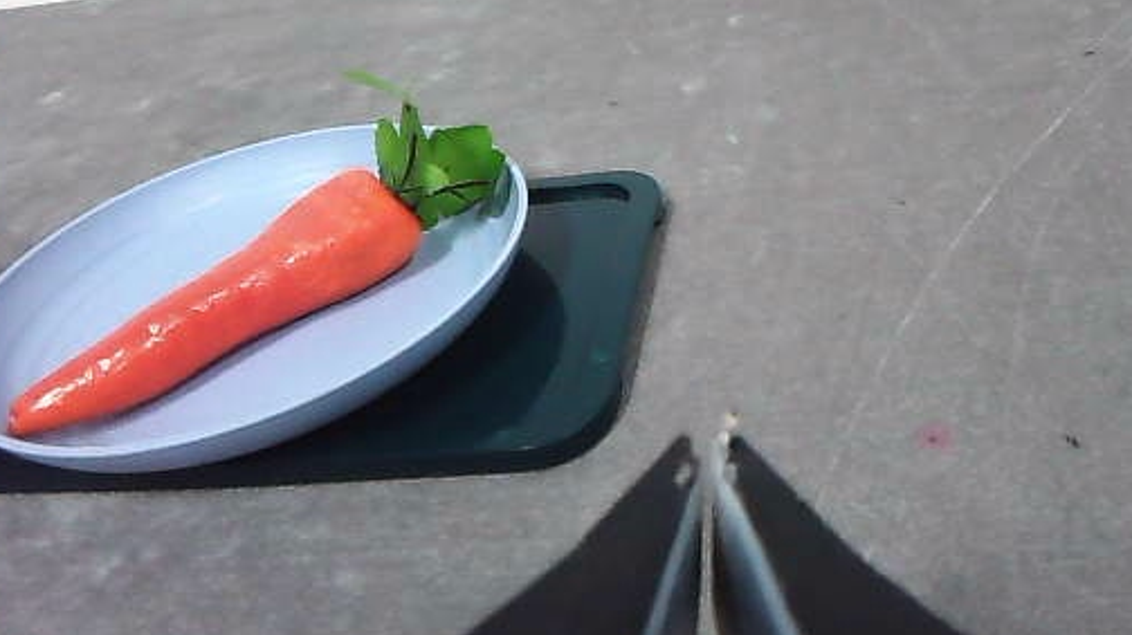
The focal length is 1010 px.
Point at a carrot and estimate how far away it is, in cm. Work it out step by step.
Position in the image: (347, 234)
Edges: (95, 418), (479, 125)
Size in the image = √((479 - 95)² + (418 - 125)²) = 483 px
Physical size ≈ 15.9 cm
Distance = focal length × physical size / size in the image = 1010 × 15.9 / 483 = 33.2 cm
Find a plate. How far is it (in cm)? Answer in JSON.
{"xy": [174, 225], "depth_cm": 41.0}
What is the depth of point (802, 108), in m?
0.458
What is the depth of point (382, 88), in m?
0.546
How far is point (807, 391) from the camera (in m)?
0.307
